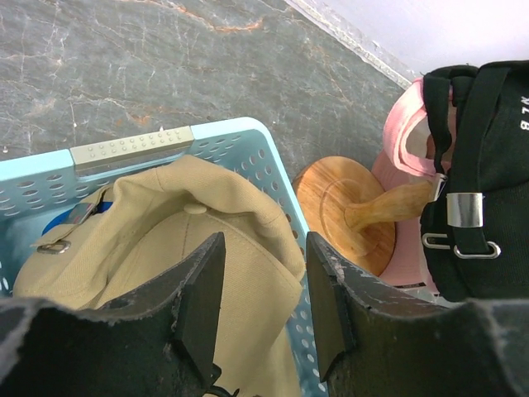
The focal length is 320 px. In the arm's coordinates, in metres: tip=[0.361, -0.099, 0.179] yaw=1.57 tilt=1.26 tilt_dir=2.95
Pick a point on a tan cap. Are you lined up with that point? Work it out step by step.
Tan cap: pixel (169, 207)
Going straight down, the gripper lands at: (171, 272)
Offset right in the picture ≈ -0.024 m
Offset up in the picture ≈ 0.036 m
Picture right, in the arm's axes = (cos(yaw), sin(yaw)) = (cos(1.57), sin(1.57)) = (0.001, 1.000)
Picture up, in the arm's axes = (-sin(yaw), cos(yaw)) = (-1.000, 0.001)
Move = offset right * picture right + offset up * picture up = -0.024 * (0.001, 1.000) + 0.036 * (-1.000, 0.001) = (-0.036, -0.024) m
Goal = tip + move = (0.361, -0.099) + (-0.036, -0.024) = (0.325, -0.123) m
Distance to move = sqrt((-0.036)^2 + (-0.024)^2) = 0.043 m
Lined up (within 0.02 m)? 0.043 >= 0.02, so no
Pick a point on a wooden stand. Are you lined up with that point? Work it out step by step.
Wooden stand: pixel (345, 206)
Going straight down, the gripper lands at: (171, 272)
Offset right in the picture ≈ 0.183 m
Offset up in the picture ≈ 0.080 m
Picture right, in the arm's axes = (cos(yaw), sin(yaw)) = (cos(1.57), sin(1.57)) = (0.001, 1.000)
Picture up, in the arm's axes = (-sin(yaw), cos(yaw)) = (-1.000, 0.001)
Move = offset right * picture right + offset up * picture up = 0.183 * (0.001, 1.000) + 0.080 * (-1.000, 0.001) = (-0.080, 0.183) m
Goal = tip + move = (0.361, -0.099) + (-0.080, 0.183) = (0.281, 0.084) m
Distance to move = sqrt((-0.080)^2 + 0.183^2) = 0.200 m
Lined up (within 0.02 m)? 0.200 >= 0.02, so no
